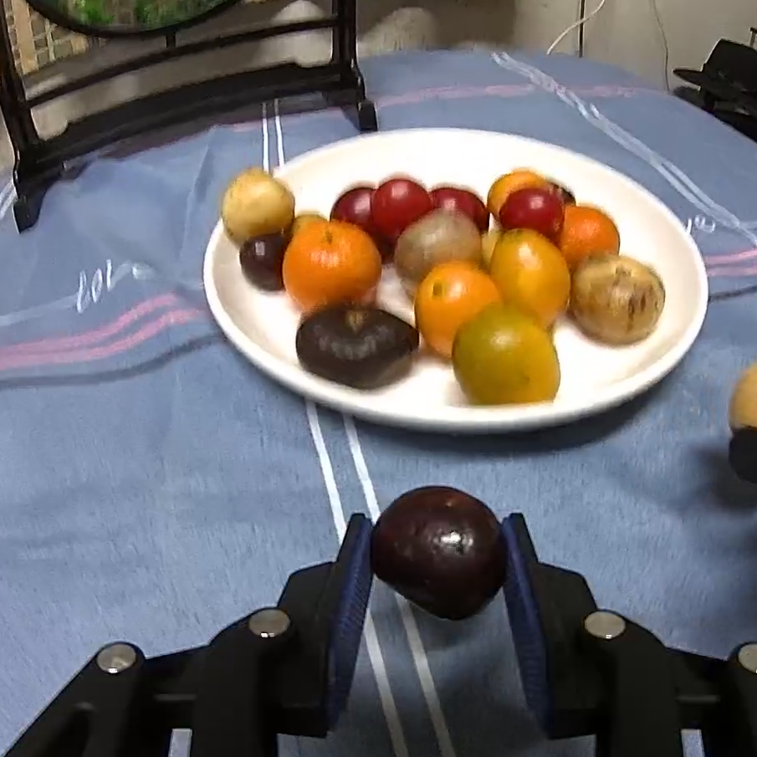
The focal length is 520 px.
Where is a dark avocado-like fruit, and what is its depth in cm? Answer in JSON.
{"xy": [441, 550], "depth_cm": 10.5}
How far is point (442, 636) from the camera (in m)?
0.15
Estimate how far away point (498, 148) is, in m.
0.33
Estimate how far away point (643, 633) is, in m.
0.07
